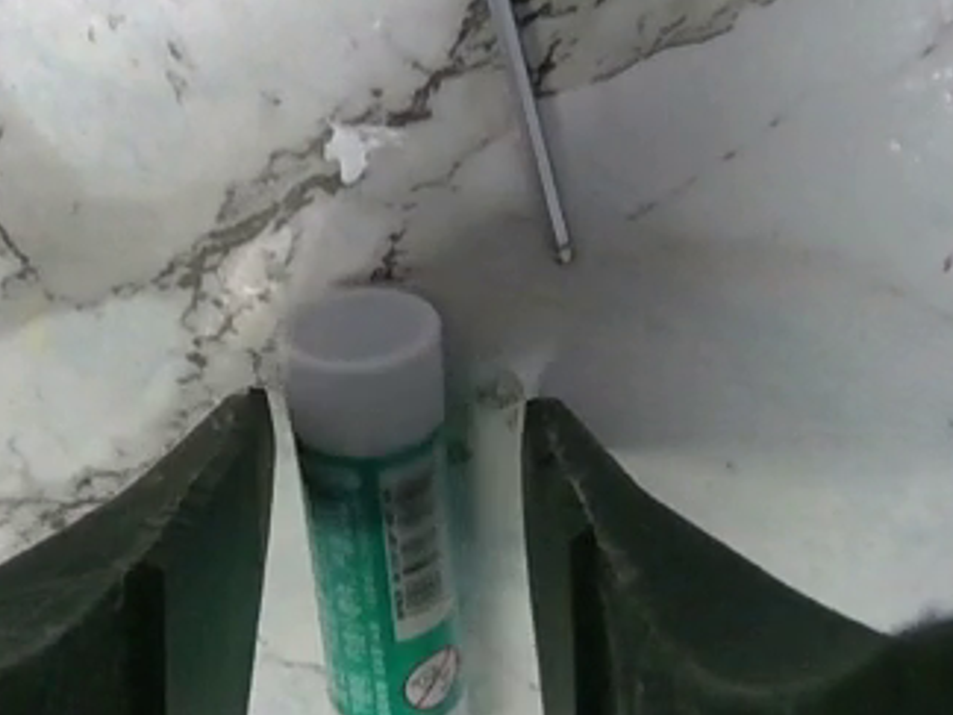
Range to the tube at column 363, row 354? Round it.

About 14 cm.

